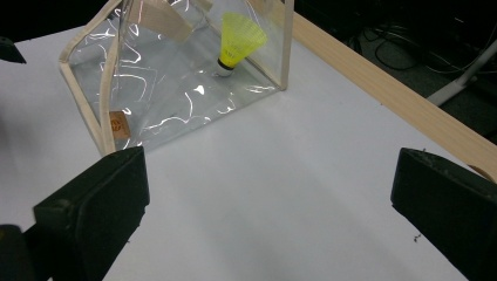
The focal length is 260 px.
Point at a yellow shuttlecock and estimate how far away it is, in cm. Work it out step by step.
Location: (244, 38)
Endpoints: (222, 43), (258, 47)
Size in pixels = sqrt((258 - 222)^2 + (47 - 43)^2) = 36 px
Physical size: about 4.8 cm
Distance from the camera = focal length * physical size / size in pixels = 260 * 4.8 / 36 = 34.7 cm
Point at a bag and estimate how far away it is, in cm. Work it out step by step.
Location: (160, 74)
Endpoints: (65, 77), (287, 77)
Size in pixels = 287 - 65 = 222 px
Physical size: about 30.6 cm
Distance from the camera = focal length * physical size / size in pixels = 260 * 30.6 / 222 = 35.8 cm
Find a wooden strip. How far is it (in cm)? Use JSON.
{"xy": [448, 131], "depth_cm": 36.1}
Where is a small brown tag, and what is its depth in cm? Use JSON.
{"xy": [120, 125], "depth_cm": 28.1}
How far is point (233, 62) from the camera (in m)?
0.35
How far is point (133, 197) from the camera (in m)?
0.08
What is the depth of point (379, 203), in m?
0.27
